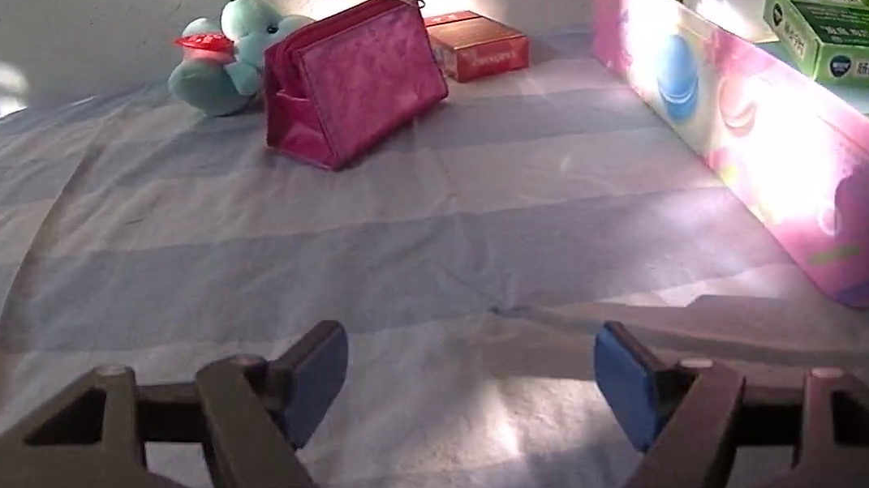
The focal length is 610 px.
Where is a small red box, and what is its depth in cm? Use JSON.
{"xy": [471, 46], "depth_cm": 38.8}
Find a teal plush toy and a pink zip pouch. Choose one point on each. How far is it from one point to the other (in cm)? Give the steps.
Teal plush toy: pixel (219, 75), depth ≈ 34.0 cm
Pink zip pouch: pixel (354, 75), depth ≈ 29.9 cm
Difference in the image plane ≈ 9.3 cm
Depth difference = 34.0 − 29.9 = 4.1 cm
Total distance = √(difference in the image plane² + depth difference²) = √(9.3² + 4.1²) = 10.2 cm
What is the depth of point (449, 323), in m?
0.206
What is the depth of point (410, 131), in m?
0.330
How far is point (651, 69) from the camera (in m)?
0.338
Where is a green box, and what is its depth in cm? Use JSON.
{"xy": [828, 32], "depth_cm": 27.3}
